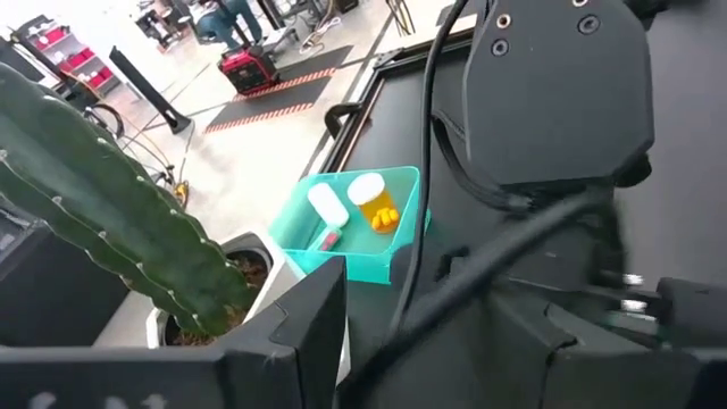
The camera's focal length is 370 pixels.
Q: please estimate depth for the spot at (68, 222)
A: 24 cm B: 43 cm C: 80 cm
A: A
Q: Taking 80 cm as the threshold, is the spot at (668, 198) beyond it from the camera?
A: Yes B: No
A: B
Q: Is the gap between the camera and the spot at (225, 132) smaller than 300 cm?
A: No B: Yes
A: A
